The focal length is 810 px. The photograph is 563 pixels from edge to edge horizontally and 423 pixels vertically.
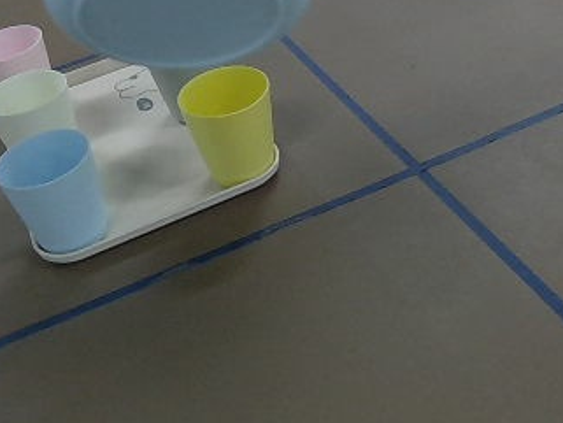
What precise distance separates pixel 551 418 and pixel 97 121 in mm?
525

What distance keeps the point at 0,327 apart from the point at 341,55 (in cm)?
43.1

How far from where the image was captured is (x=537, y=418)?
1.584 feet

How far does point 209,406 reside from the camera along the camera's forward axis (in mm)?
530

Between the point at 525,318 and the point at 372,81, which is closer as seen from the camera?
the point at 525,318

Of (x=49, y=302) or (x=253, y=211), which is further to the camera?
(x=253, y=211)

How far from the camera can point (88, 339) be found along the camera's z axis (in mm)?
594

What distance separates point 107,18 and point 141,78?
2.107 ft

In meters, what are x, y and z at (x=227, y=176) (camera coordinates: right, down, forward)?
(-0.046, -0.030, 0.685)

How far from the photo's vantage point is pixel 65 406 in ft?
1.809

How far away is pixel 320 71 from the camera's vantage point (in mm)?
821

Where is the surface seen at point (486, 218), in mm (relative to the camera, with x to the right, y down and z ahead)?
(154, 5, 615)

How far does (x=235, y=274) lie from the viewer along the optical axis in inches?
24.29

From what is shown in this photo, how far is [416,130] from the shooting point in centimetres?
71.5

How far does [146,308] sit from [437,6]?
48.6cm

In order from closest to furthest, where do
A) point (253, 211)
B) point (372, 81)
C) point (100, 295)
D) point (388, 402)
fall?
point (388, 402)
point (100, 295)
point (253, 211)
point (372, 81)

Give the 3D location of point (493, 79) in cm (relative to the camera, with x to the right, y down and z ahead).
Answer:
(19.8, -12.3, 75.3)

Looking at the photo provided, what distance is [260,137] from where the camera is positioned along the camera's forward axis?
67.2 centimetres

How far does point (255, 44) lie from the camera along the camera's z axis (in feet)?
0.880

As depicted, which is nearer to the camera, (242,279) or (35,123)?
(242,279)

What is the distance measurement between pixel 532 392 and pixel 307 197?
24.6 centimetres

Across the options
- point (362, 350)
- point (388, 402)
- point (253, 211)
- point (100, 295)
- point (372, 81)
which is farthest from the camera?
point (372, 81)

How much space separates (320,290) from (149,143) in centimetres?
26.8
